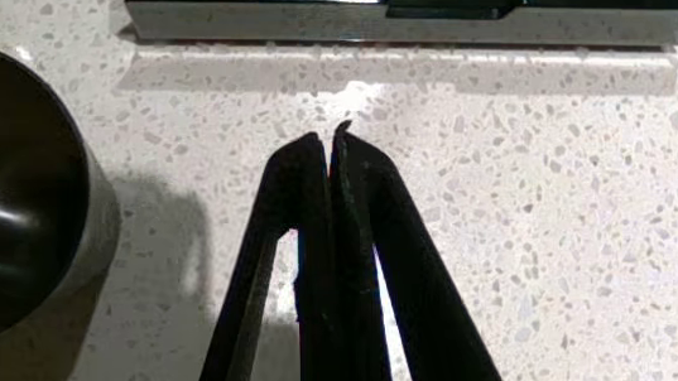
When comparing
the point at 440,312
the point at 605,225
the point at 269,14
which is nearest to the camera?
the point at 440,312

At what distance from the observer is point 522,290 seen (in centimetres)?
32.5

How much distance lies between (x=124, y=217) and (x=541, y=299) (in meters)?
0.165

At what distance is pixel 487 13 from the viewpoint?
0.955 ft

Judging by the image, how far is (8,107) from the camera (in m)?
0.252

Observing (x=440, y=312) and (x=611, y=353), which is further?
(x=611, y=353)

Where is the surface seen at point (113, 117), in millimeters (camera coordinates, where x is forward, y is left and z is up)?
(317, 90, 29)

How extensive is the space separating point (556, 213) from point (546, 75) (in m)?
0.057

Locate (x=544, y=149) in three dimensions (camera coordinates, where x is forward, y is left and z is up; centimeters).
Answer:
(33.5, -8.1, 1.6)

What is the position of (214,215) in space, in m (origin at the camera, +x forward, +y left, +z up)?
(0.314, 0.049, -0.010)

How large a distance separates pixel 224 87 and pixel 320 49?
0.136 feet

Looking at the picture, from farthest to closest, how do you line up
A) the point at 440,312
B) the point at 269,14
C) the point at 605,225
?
the point at 605,225 > the point at 269,14 > the point at 440,312

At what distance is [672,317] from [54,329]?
0.239 meters

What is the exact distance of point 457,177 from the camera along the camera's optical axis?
0.329 metres

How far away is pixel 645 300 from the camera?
330 millimetres

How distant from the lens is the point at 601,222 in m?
0.333

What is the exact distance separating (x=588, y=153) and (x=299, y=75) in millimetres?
120

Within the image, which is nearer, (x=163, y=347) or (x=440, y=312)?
(x=440, y=312)

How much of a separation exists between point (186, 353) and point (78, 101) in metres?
0.108

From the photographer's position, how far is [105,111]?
12.48 inches

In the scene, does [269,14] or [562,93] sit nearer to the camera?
[269,14]

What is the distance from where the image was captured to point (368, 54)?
1.089 ft

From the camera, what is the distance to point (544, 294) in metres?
0.325
